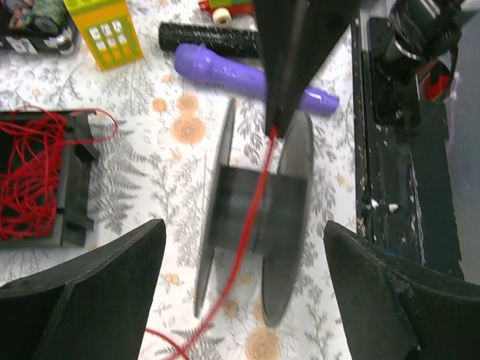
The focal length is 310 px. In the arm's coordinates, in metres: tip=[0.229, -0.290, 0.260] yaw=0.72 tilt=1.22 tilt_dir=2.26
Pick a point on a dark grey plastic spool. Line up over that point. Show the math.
Dark grey plastic spool: pixel (278, 235)
Where the gripper would land: (229, 271)
Error right in the image: about 0.035 m
Error up in the image: about 0.019 m
Image right, in the arm's axes = (cos(yaw), sin(yaw)) = (cos(0.72), sin(0.72)) = (0.752, 0.659)
Image up, in the arm's axes = (-sin(yaw), cos(yaw)) = (-0.659, 0.752)
Move = error right * image right + error up * image up = 0.035 * (0.752, 0.659) + 0.019 * (-0.659, 0.752) = (0.014, 0.037) m
Goal = tip + move = (0.229, -0.290) + (0.014, 0.037) = (0.243, -0.253) m
Distance to move = sqrt(0.014^2 + 0.037^2) = 0.040 m
Already lined up (within 0.02 m)? 0.040 >= 0.02, so no
